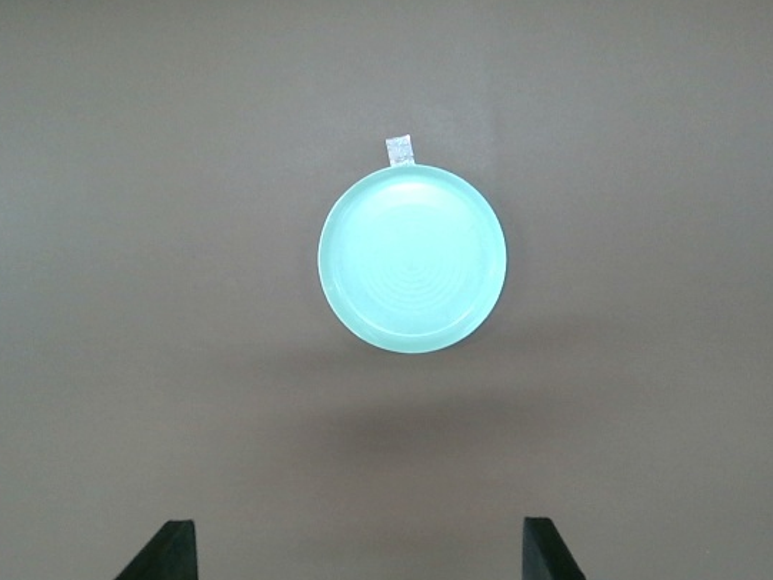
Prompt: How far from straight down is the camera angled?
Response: 8°.

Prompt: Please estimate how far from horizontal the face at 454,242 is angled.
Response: 2°.

